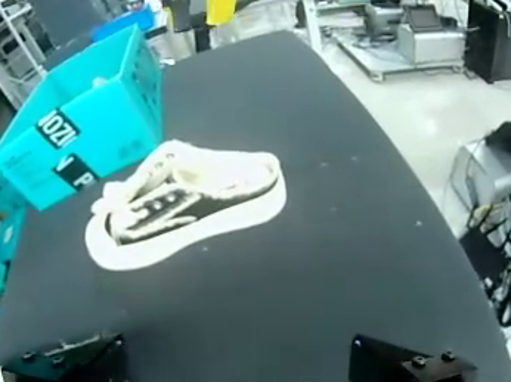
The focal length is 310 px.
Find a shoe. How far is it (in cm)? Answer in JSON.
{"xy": [189, 193], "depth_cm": 30.8}
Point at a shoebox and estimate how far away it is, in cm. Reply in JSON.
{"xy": [87, 121], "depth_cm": 42.7}
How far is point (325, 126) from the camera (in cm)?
43.6
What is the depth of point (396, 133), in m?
1.366
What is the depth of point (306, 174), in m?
0.392
